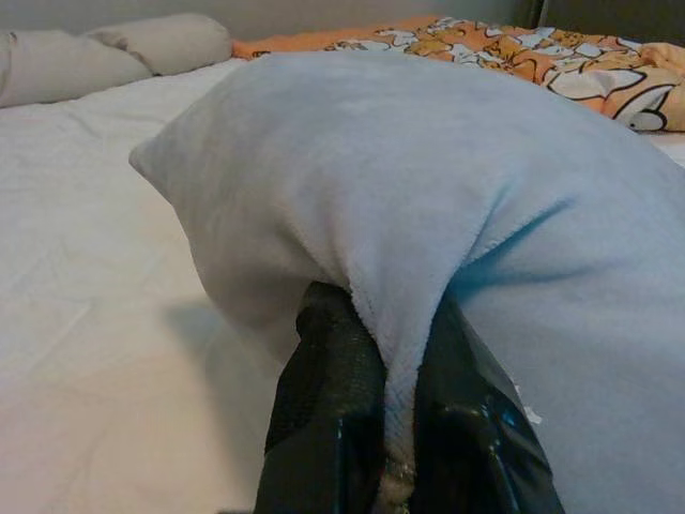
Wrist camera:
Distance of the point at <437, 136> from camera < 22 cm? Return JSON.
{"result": true}

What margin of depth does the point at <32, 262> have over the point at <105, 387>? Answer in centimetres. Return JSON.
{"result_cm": 13.0}

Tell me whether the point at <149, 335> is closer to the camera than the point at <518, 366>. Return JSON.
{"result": false}

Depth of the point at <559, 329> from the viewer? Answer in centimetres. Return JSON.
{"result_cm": 9.0}

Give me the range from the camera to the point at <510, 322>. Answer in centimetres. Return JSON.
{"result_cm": 9.1}

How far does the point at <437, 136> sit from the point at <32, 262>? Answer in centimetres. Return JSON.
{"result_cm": 51.6}

